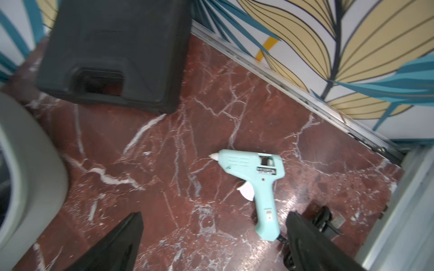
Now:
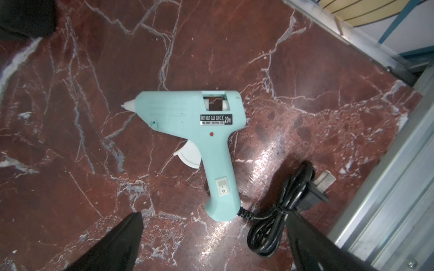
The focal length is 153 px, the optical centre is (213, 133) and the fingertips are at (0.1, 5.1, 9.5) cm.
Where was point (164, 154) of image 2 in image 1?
[227, 188]
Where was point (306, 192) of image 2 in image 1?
[325, 228]
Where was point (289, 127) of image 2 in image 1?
[312, 181]
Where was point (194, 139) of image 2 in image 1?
[252, 181]
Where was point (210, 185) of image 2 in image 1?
[259, 213]
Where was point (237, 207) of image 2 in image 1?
[278, 232]
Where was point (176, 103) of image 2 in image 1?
[243, 158]
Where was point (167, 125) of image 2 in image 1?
[236, 170]
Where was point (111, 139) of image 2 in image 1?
[194, 174]
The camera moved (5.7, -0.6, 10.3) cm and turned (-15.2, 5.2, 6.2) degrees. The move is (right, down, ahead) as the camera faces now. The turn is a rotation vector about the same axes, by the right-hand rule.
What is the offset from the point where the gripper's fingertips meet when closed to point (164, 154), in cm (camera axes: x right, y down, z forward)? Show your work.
In image 1: (227, 188)
Lens distortion: small
Corrected for the turn = (227, 188) rotated by (15.2, -5.2, -6.2) degrees = (216, 144)
Disparity in x = 216 - 164 = 52 px
Pixels from centre = 216 - 213 = 3 px
Depth = (focal length × move right - pixels from centre × move ahead) / disparity = (153 × 5.7 - 3 × 10.3) / 52 = (872.1 - 30.9) / 52 = 841.2 / 52 = 16.2 cm
Right of the camera ≈ -5.1 cm
Down from the camera ≈ 2.1 cm
From the fingertips = (right, down, depth) - fingertips = (-5.1, 2.1, 16.2) - (0.1, 5.1, 9.5) = (-5.2, -3.0, 6.7) cm
Would closing now pinch that exact spot? no
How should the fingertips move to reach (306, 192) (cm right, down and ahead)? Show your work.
In image 1: (325, 228)
Lens distortion: small, but non-square pixels can throw off triangulation
Depth by eye ≈ 13.4 cm
Right of the camera ≈ 8.2 cm
Down from the camera ≈ 4.9 cm
From the fingertips = (right, down, depth) - fingertips = (8.2, 4.9, 13.4) - (0.1, 5.1, 9.5) = (8.1, -0.2, 3.9) cm
Would closing now pinch that exact spot? no
